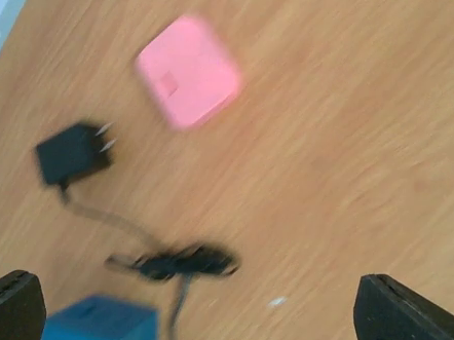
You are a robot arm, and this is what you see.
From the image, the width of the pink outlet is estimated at 58 mm.
